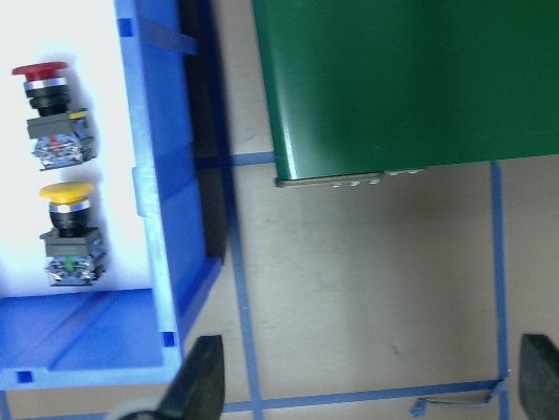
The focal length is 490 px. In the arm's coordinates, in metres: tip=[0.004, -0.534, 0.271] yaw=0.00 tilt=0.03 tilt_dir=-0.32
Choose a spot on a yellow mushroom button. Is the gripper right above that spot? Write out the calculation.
Yellow mushroom button: pixel (66, 193)
Spot straight below the gripper: (344, 195)
Gap right in the image: about -0.215 m
Gap up in the image: about 0.018 m
Image right, in the arm's axes = (cos(yaw), sin(yaw)) = (cos(0.00), sin(0.00)) = (1.000, 0.000)
Image up, in the arm's axes = (-sin(yaw), cos(yaw)) = (0.000, 1.000)
Move = gap right * image right + gap up * image up = -0.215 * (1.000, 0.000) + 0.018 * (0.000, 1.000) = (-0.215, 0.018) m
Target = tip + move = (0.004, -0.534) + (-0.215, 0.018) = (-0.211, -0.516) m
Distance to move = sqrt((-0.215)^2 + 0.018^2) = 0.216 m
Lined up (within 0.02 m)? 0.216 >= 0.02, so no
